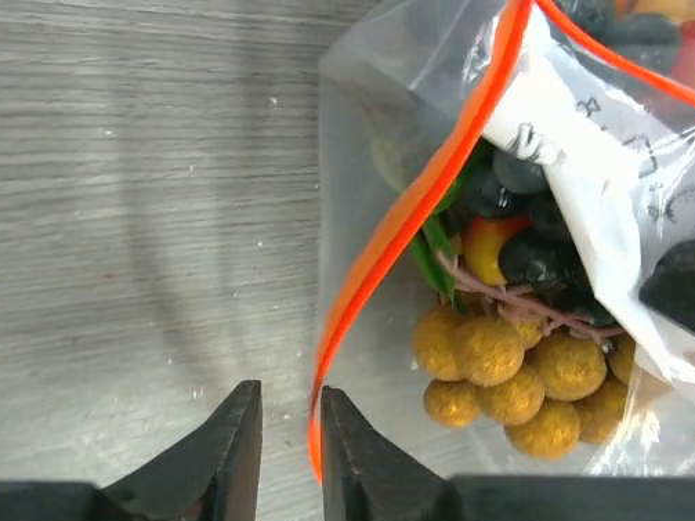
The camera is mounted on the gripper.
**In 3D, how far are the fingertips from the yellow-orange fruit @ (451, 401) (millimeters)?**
About 74 mm from the yellow-orange fruit @ (451, 401).

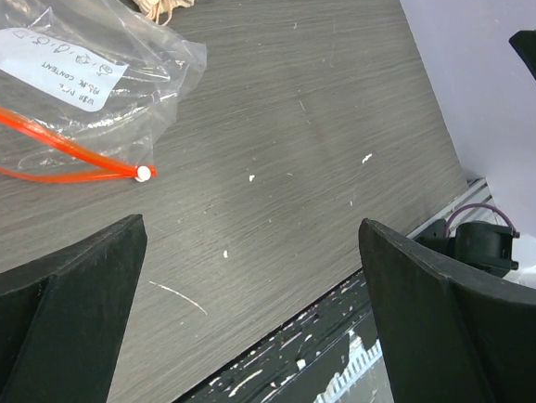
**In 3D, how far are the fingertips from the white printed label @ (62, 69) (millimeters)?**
About 241 mm from the white printed label @ (62, 69).

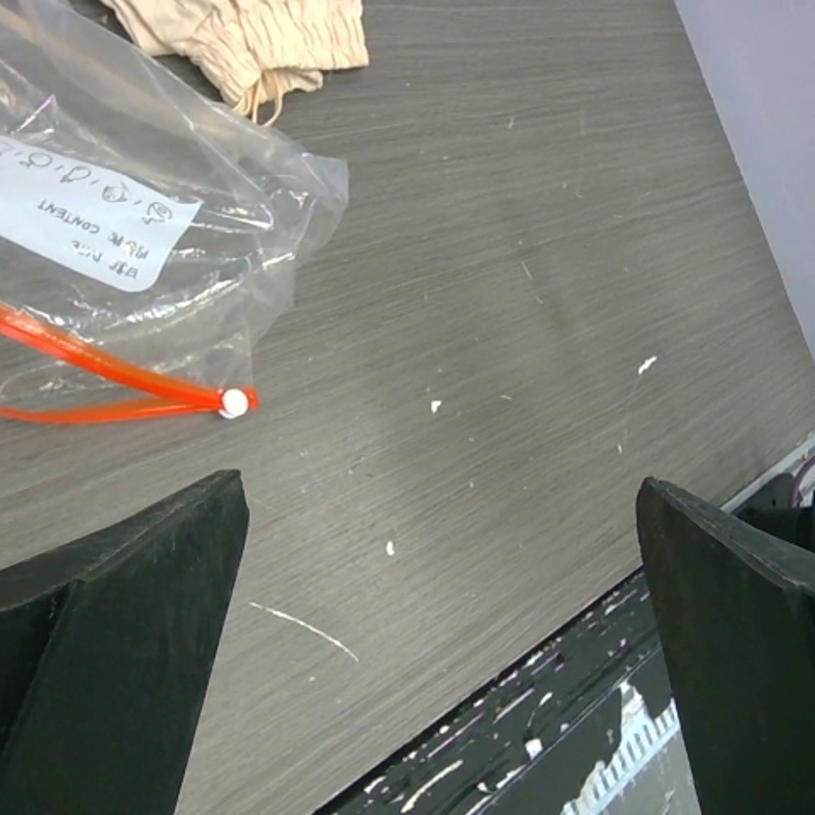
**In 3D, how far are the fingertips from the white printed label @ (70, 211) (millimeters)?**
About 236 mm from the white printed label @ (70, 211).

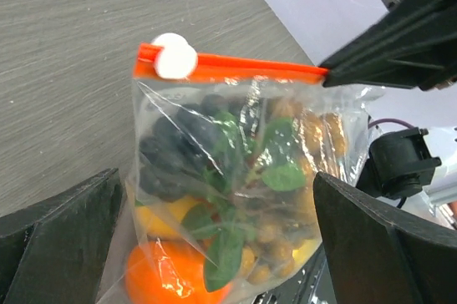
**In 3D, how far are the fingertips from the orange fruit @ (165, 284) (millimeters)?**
About 116 mm from the orange fruit @ (165, 284).

